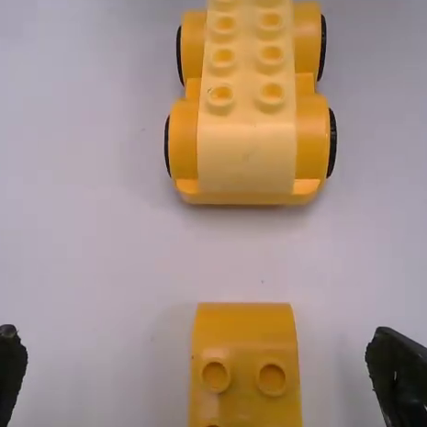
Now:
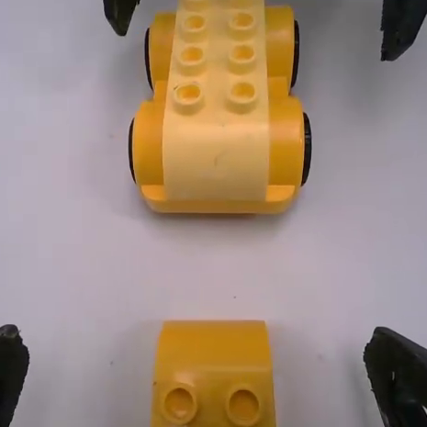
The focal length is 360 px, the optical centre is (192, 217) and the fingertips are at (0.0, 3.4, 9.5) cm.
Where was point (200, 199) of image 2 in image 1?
[231, 193]
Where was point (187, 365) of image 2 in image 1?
[221, 341]
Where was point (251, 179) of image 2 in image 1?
[278, 174]
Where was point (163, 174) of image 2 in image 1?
[198, 170]
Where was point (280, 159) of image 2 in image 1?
[306, 155]
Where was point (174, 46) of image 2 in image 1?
[206, 47]
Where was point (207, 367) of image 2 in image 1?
[239, 344]
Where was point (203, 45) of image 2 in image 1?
[234, 46]
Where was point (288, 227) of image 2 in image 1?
[314, 217]
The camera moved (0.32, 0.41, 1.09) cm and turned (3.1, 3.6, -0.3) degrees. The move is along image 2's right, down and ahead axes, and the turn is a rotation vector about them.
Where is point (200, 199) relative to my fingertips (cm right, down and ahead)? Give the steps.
In image 1: (231, 193)
Lens distortion: small
Corrected for the turn = (231, 193) rotated by (-3.1, -3.6, 0.3) degrees = (208, 213)
Disparity in y = 213 - 199 = 14 px
Pixels from centre = 213 - 217 = -4 px
Depth = (focal length · move down - pixels from centre · move ahead) / disparity = (360 · 0.41 - (-4) · 1.09) / 14 = (147.6 - (-4.36)) / 14 = 151.96 / 14 = 10.9 cm
Right of the camera = (x - centre x) · depth / focal length = (200 - 192) · 10.9 / 360 = 0.2 cm
Down from the camera = (y - centre y) · depth / focal length = (199 - 217) · 10.9 / 360 = -0.5 cm
Offset = (right, down, depth) - fingertips = (0.2, -0.5, 10.9) - (0.0, 3.4, 9.5) = (0.2, -3.9, 1.4) cm
Between the fingers? no
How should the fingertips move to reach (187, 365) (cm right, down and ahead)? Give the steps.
In image 1: (221, 341)
Lens distortion: small
Corrected for the turn = (221, 341) rotated by (-3.1, -3.6, 0.3) degrees = (198, 363)
Disparity in x = 198 - 187 = 11 px
Pixels from centre = 198 - 192 = 6 px
Depth = (focal length · move right - pixels from centre · move ahead) / disparity = (360 · 0.32 - 6 · 1.09) / 11 = (115.2 - 6.54) / 11 = 108.66 / 11 = 9.9 cm
Right of the camera = (x - centre x) · depth / focal length = (187 - 192) · 9.9 / 360 = -0.1 cm
Down from the camera = (y - centre y) · depth / focal length = (365 - 217) · 9.9 / 360 = 4.1 cm
Offset = (right, down, depth) - fingertips = (-0.1, 4.1, 9.9) - (0.0, 3.4, 9.5) = (-0.1, 0.7, 0.4) cm
Between the fingers? yes
